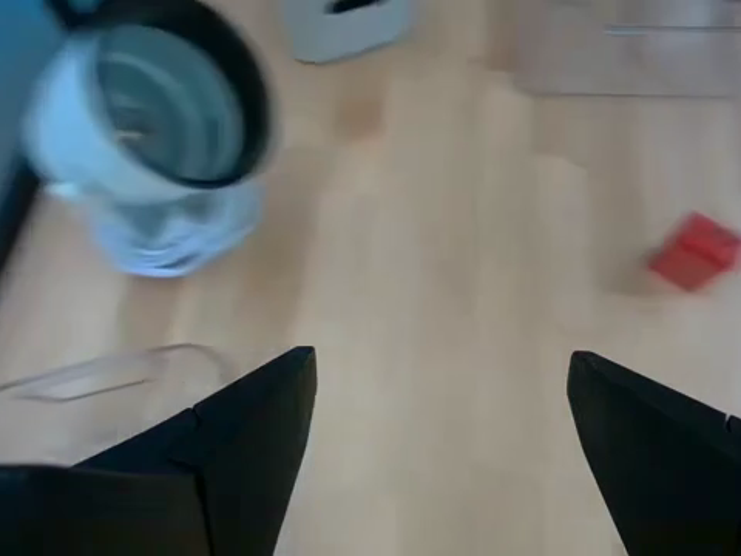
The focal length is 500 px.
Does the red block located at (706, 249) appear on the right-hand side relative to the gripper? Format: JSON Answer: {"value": true}
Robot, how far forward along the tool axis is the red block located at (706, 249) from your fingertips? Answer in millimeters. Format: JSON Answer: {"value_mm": 249}
